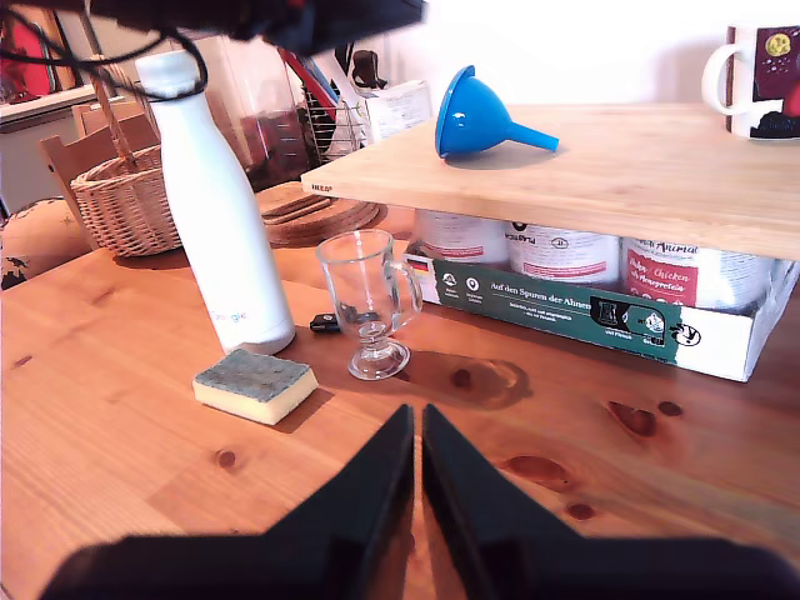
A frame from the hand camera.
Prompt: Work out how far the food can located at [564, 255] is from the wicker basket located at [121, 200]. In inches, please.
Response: 24.2 inches

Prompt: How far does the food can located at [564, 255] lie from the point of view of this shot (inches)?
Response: 17.6 inches

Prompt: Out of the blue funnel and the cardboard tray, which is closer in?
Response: the cardboard tray

